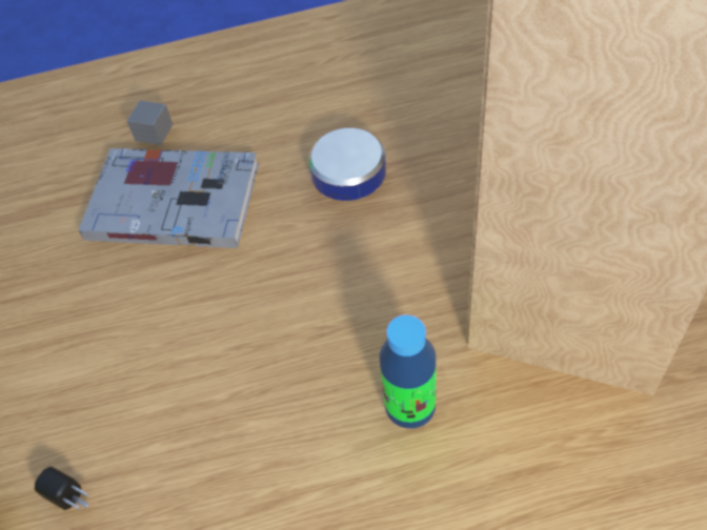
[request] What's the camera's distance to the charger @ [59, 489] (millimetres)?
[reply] 687
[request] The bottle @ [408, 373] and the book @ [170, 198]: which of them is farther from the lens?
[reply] book
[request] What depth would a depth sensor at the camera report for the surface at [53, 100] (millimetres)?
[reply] 1032
